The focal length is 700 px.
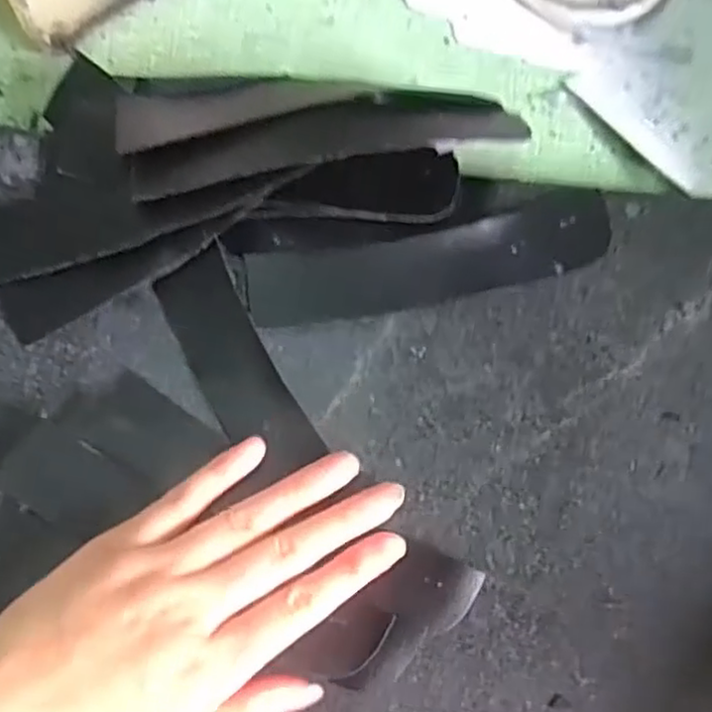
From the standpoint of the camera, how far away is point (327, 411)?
0.30 m

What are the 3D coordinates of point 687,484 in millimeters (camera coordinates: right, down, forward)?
(142, 57, 300)

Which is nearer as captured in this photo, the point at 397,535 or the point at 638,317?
the point at 397,535

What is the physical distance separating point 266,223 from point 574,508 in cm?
17.9

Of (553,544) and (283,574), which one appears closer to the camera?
(283,574)

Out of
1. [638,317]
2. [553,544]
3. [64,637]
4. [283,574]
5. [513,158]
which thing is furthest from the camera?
[513,158]

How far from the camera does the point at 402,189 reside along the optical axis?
1.076 ft

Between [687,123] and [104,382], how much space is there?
0.30 metres

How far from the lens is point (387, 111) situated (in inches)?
13.45

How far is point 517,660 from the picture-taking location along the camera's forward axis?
27.4 centimetres

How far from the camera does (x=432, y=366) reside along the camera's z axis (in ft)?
1.01

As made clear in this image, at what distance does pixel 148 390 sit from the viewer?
29.4cm

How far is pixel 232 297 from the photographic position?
0.30 m

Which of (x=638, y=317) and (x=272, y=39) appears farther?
(x=272, y=39)

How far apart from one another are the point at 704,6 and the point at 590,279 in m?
0.16

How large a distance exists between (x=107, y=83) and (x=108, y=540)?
0.20 meters

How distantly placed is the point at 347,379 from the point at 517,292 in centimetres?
8.5

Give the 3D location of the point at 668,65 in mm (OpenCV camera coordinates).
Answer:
(152, -137, 379)

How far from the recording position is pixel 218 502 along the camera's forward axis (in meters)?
0.27

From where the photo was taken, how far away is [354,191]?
326 mm

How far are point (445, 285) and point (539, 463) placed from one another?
88mm

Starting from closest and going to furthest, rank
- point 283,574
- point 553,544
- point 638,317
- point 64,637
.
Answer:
point 64,637 → point 283,574 → point 553,544 → point 638,317

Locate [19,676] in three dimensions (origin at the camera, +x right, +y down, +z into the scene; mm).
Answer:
(-112, 107, 215)
